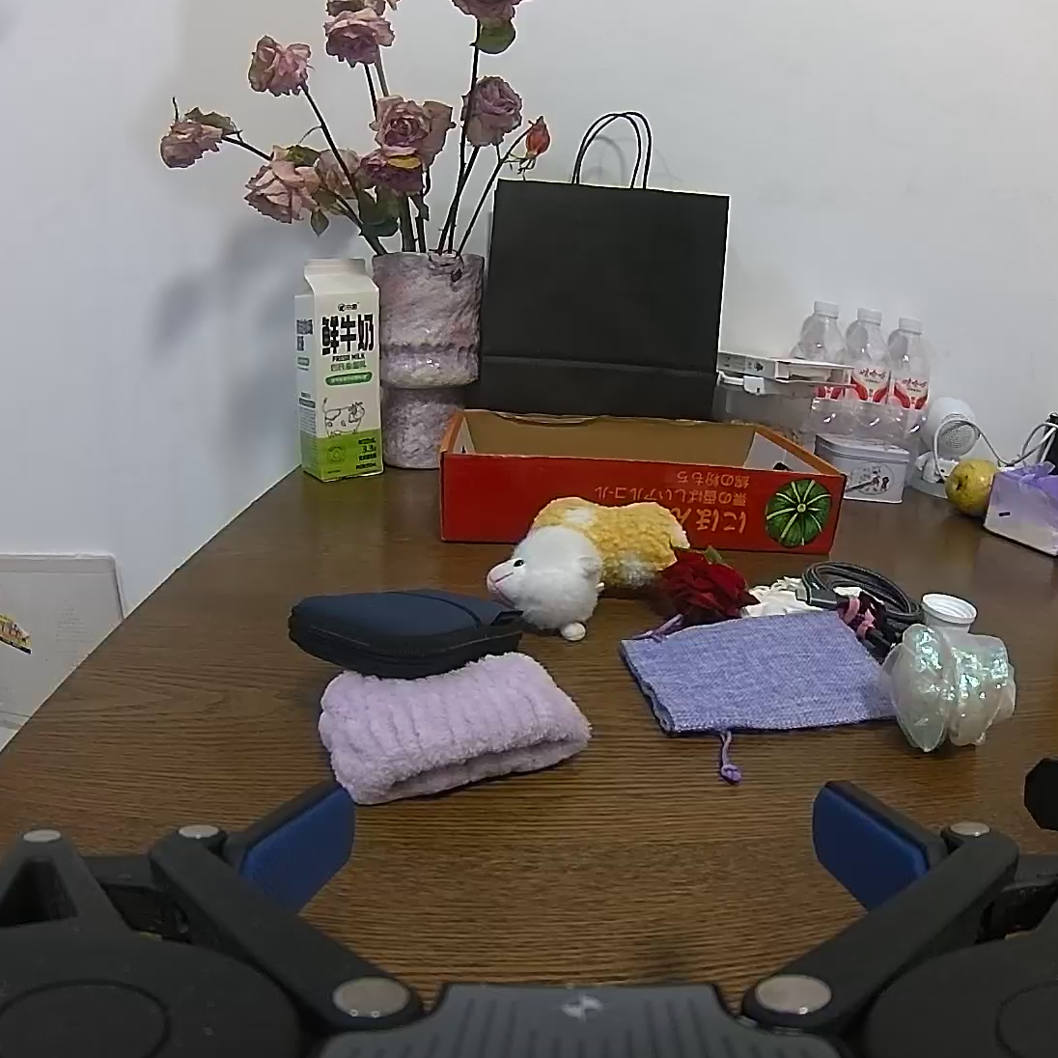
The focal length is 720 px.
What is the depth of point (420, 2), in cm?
63.3
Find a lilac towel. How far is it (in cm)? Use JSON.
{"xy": [493, 717], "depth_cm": 27.5}
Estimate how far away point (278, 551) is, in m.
0.523
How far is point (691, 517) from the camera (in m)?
0.562
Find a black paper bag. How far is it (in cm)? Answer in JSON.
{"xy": [600, 312], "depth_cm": 72.0}
